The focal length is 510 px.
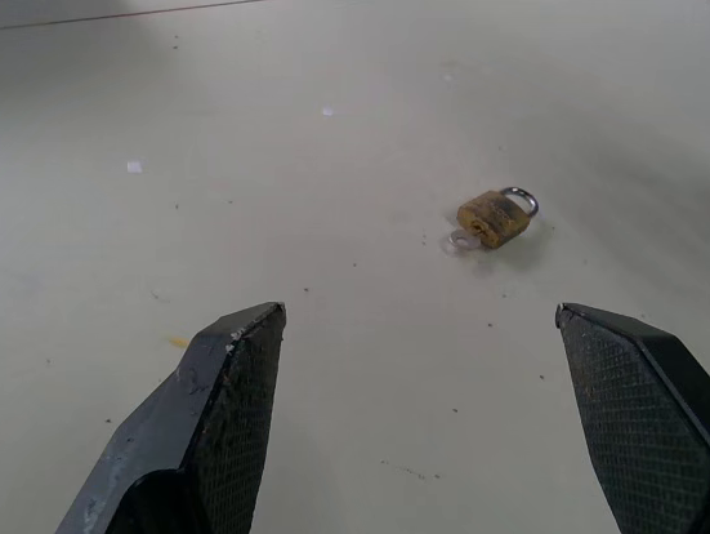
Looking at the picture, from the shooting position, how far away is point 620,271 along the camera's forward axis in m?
0.234

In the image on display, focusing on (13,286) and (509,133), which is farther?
(509,133)

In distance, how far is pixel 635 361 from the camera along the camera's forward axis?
7.3 centimetres

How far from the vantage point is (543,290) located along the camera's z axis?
216mm

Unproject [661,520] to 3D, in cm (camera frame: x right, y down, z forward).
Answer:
(4.1, 3.4, 6.5)

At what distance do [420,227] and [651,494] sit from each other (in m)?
0.162

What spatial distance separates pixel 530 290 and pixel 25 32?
254 mm

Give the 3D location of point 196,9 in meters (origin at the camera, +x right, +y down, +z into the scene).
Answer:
(-0.086, -0.139, 0.279)

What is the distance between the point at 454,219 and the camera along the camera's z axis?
229mm

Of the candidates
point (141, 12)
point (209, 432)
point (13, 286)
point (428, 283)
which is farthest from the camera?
point (141, 12)

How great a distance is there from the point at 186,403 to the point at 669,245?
0.267 metres

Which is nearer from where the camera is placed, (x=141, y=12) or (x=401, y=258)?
(x=401, y=258)

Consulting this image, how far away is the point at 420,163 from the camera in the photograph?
0.804ft

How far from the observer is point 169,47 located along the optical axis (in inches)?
10.00

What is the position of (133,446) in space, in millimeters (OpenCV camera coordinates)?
(-27, 22, 62)

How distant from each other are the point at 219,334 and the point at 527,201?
7.84 inches

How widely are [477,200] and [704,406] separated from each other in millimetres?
168

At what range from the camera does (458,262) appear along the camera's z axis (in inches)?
8.42

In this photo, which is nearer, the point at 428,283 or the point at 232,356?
the point at 232,356

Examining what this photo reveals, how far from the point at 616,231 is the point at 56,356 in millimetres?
247

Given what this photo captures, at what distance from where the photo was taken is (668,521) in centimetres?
6.3

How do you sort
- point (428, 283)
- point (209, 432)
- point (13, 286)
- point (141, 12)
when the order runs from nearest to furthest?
point (209, 432) → point (13, 286) → point (428, 283) → point (141, 12)

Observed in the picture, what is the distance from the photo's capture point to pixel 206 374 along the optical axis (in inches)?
2.76
